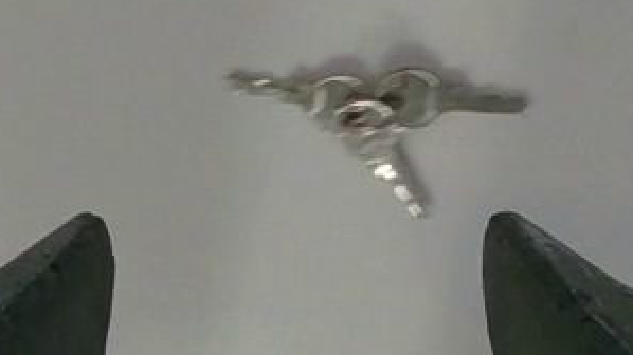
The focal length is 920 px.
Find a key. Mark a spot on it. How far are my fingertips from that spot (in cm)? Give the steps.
Where the fingertips would meet: at (293, 231), depth ≈ 14.9 cm
Key: at (424, 98), depth ≈ 19.9 cm
Ahead = object depth − fingertip depth = 19.9 − 14.9 = 5.0 cm
Right of the fingertips ≈ 2.8 cm
Down from the fingertips ≈ -2.3 cm
Total distance = √(ahead² + right² + down²) = √(5.0² + 2.8² + (-2.3)²) = 6.2 cm
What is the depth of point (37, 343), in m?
0.106
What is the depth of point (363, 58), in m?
0.199
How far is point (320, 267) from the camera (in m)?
0.217
